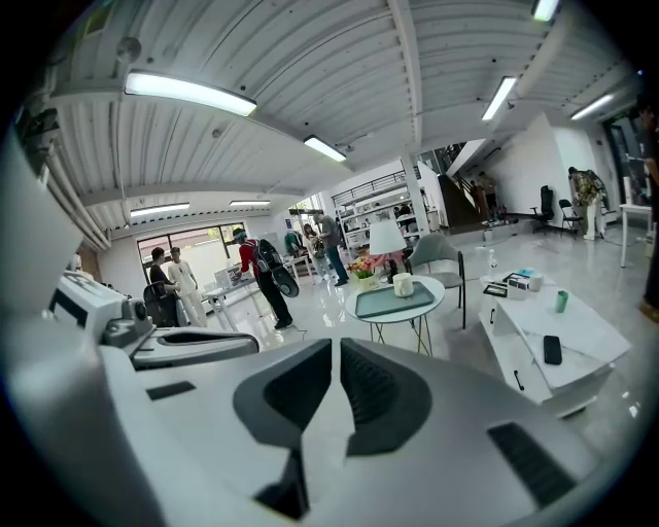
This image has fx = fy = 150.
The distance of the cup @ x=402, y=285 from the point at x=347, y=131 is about 312 cm.
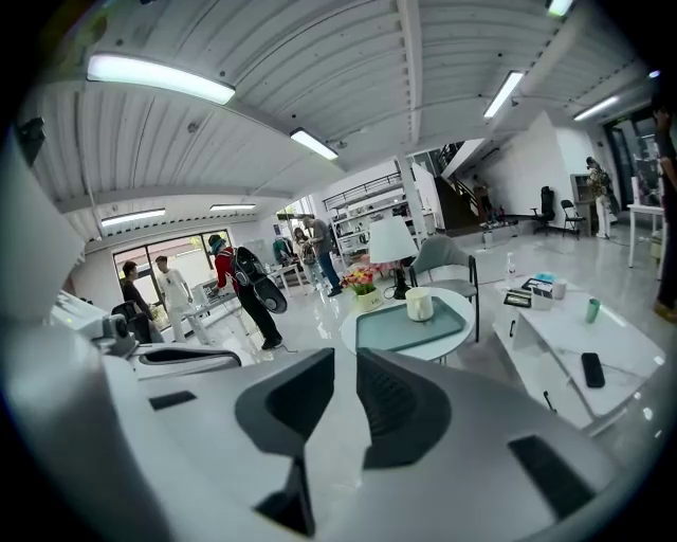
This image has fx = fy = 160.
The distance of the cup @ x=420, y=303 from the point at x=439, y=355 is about 17 cm.
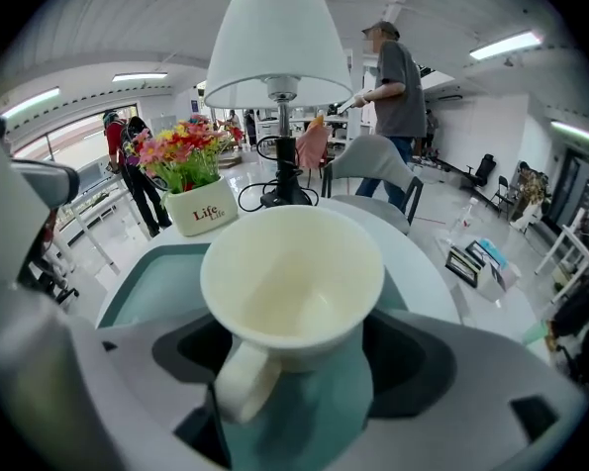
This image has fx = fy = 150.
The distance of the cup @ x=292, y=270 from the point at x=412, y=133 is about 116 cm.
